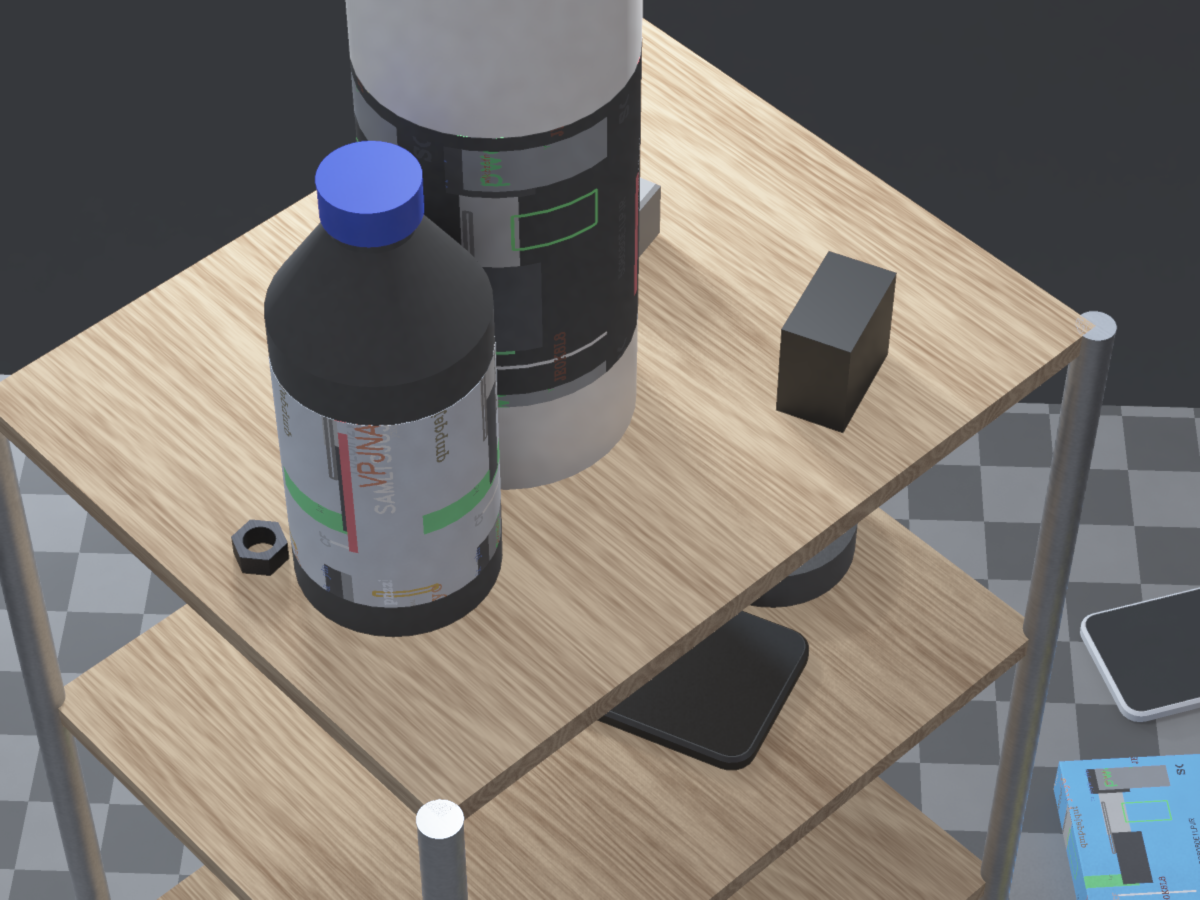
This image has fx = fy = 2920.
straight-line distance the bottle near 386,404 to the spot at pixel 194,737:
30.4 centimetres
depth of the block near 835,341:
95.5 centimetres
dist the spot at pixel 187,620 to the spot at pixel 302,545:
24.5 centimetres
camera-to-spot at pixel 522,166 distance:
85.8 centimetres
